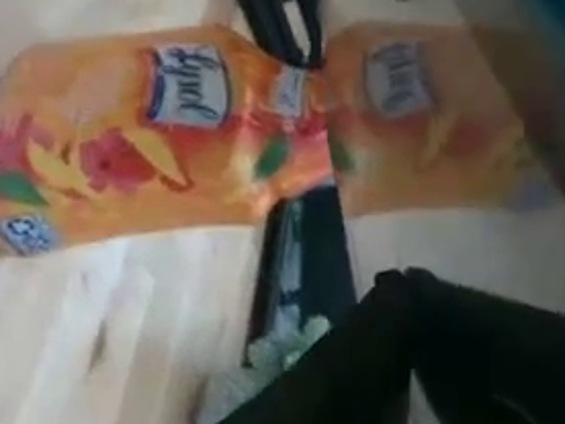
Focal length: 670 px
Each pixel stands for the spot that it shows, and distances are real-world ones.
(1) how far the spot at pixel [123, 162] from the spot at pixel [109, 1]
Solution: 20.3 cm.
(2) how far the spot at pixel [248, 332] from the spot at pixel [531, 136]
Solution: 60.9 cm.
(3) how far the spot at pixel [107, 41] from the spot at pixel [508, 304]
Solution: 31.5 cm.
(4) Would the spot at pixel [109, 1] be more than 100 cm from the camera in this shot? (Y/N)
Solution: N.
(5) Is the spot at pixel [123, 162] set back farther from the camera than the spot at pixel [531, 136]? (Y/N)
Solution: Y.
